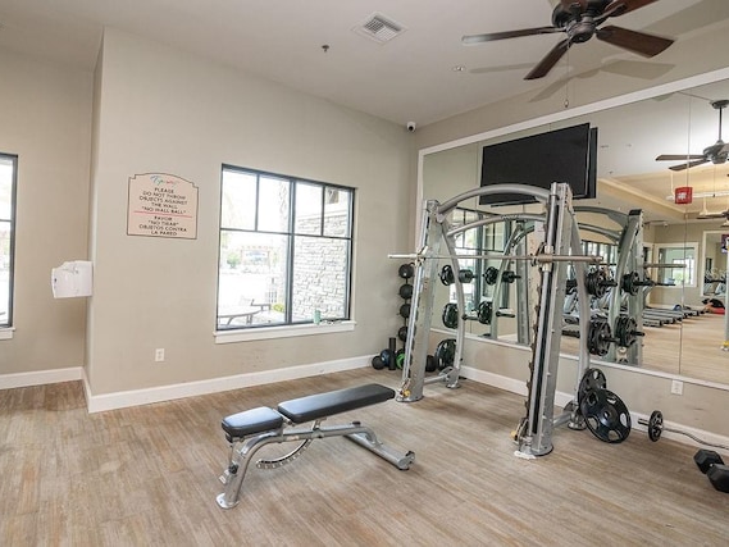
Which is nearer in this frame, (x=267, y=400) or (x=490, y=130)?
(x=267, y=400)

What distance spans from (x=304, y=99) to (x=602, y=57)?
10.4 feet

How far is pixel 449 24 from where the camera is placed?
3.48 m

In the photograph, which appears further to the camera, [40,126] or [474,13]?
[40,126]

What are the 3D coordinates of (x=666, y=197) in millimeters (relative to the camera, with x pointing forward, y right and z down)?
(3707, 2752, -688)

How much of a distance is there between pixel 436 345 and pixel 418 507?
11.2ft

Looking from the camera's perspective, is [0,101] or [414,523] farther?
[0,101]

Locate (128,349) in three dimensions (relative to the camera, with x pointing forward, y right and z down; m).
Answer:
(3.92, -2.19, 0.70)

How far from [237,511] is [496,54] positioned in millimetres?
4208

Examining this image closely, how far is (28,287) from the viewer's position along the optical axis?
440 cm

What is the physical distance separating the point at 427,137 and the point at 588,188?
8.26ft

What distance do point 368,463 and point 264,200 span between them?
315cm

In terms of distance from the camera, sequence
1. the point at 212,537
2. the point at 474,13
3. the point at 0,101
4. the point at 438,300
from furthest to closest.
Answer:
the point at 438,300
the point at 0,101
the point at 474,13
the point at 212,537

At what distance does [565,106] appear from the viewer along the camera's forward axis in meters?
4.24

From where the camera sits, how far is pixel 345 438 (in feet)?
10.9

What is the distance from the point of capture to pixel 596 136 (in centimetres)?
402

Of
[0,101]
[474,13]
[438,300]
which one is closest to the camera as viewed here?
[474,13]

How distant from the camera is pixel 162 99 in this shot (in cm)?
402

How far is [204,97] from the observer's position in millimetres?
4264

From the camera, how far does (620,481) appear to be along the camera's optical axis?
9.01 ft

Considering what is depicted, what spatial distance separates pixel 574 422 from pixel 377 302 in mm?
2870

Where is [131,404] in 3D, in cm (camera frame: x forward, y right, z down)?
(391, -216, 121)

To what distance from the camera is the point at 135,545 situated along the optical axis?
204cm
